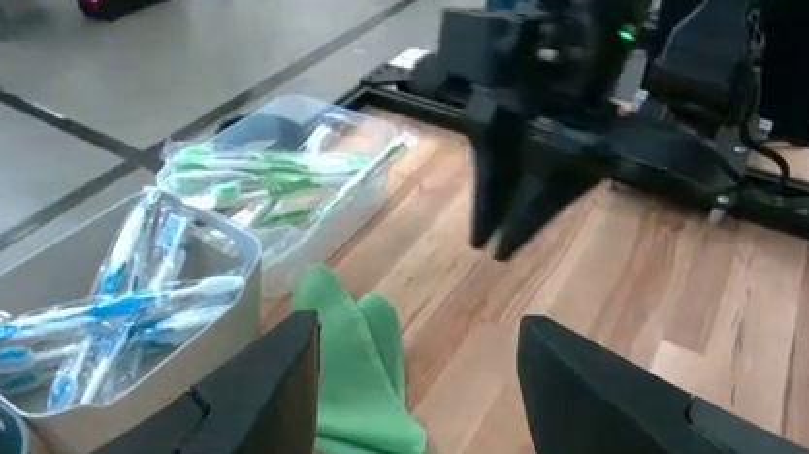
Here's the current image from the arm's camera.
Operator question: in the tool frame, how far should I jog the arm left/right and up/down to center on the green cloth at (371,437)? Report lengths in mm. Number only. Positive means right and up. (-4, -209)
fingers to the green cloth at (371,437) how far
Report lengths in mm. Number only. 327
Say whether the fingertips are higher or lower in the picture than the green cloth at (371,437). higher
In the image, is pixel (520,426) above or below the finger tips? below
